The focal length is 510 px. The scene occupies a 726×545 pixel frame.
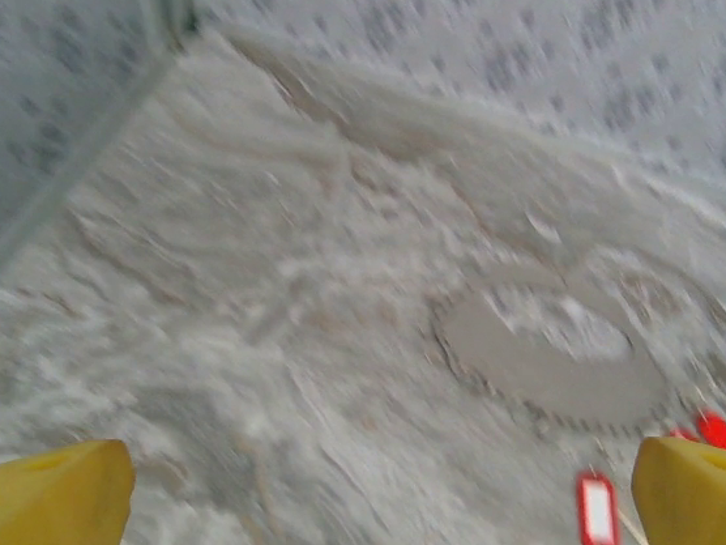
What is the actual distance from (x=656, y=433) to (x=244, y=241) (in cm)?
30.6

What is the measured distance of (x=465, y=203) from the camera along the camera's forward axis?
1.346ft

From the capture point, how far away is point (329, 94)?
451mm

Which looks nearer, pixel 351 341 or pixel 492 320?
pixel 351 341

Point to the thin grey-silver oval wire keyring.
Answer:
(552,354)

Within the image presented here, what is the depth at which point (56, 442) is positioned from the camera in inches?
10.78

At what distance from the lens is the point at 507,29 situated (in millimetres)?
433

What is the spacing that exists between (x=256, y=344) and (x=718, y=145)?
0.448 metres

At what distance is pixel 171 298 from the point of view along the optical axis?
1.075 feet

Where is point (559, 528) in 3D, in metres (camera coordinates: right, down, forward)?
(0.114, 0.148, 0.291)

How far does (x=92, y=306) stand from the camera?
1.039 feet

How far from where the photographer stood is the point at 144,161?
0.381 metres

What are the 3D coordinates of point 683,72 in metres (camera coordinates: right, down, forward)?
(0.268, -0.167, 0.420)

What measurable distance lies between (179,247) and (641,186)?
396 mm

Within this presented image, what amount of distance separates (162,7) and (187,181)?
0.214 metres

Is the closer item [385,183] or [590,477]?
[590,477]

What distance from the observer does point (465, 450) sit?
307 mm
